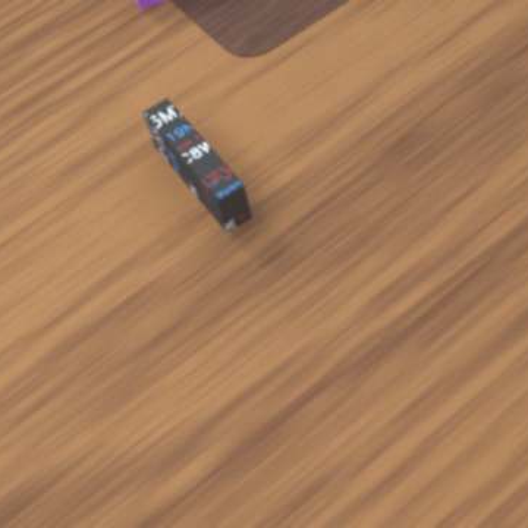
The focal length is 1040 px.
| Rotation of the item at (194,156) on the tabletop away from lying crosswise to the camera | 56 degrees |
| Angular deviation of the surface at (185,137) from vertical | 90 degrees |
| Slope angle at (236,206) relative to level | 90 degrees |
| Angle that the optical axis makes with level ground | 56 degrees |
